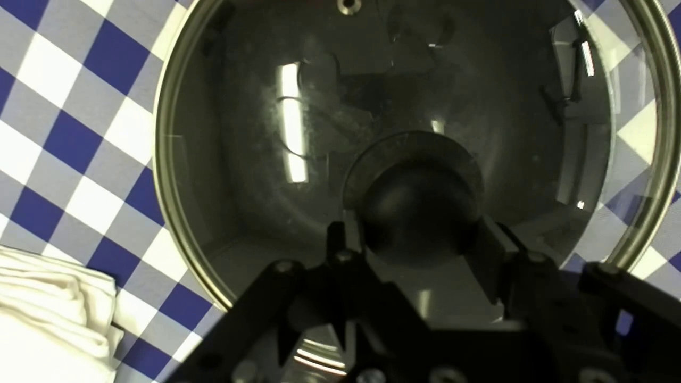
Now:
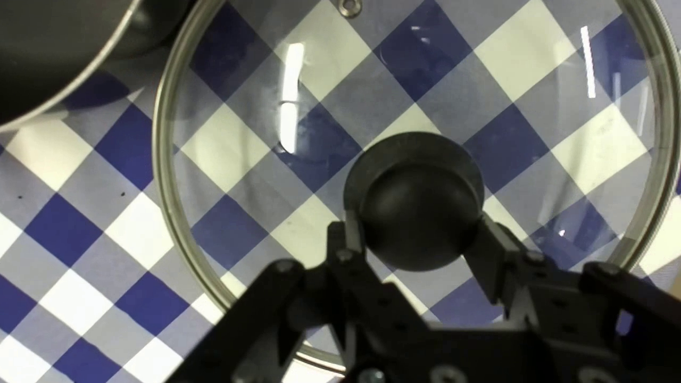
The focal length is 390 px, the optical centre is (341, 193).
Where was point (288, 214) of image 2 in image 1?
hidden
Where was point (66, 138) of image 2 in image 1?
hidden
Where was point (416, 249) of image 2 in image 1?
moved
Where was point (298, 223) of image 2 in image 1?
hidden
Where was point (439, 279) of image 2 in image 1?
hidden
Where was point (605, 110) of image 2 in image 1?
out of view
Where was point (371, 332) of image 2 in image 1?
on the gripper
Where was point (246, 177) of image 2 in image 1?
hidden
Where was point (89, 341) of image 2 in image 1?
out of view
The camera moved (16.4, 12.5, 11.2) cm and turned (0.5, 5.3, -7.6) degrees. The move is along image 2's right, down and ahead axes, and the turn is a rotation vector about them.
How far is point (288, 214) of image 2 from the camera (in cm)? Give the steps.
In image 1: hidden, so can't triangulate
Depth by eye ~ 26.7 cm
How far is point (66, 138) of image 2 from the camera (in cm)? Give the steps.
In image 1: hidden, so can't triangulate
Depth by eye ~ 25.7 cm
